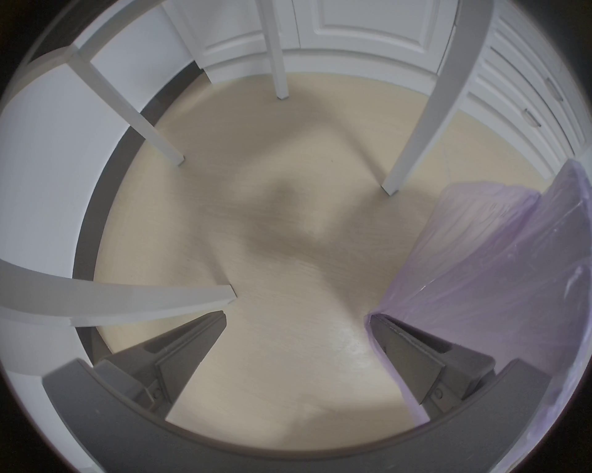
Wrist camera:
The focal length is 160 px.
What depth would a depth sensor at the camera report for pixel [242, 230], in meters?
0.272 m

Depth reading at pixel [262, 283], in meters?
0.246 m

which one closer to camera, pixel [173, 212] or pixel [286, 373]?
Pixel [286, 373]

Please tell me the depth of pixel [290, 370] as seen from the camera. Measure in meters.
0.206 m

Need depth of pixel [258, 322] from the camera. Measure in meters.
0.231 m

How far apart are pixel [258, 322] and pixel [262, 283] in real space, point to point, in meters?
0.065 m

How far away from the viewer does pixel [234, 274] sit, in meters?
0.255 m

